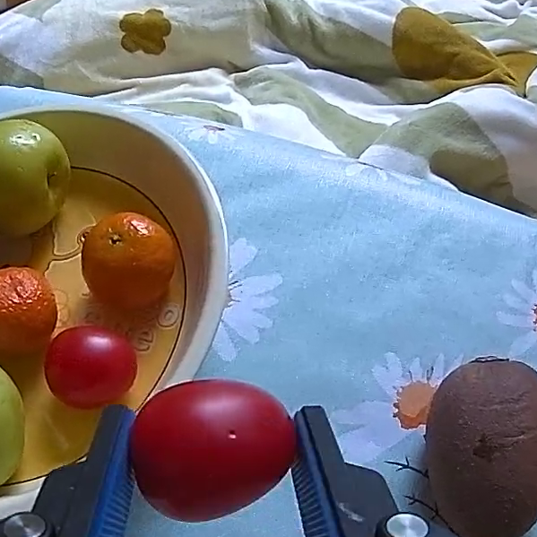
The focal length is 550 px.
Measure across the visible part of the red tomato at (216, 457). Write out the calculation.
Physical size ≈ 3.0 cm
Edge pixels: (188, 381), (236, 511)
Apparent size = √((236 - 188)² + (511 - 381)²) = 139 px
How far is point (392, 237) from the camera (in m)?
0.238
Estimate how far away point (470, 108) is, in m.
0.420
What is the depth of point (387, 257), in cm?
23.3
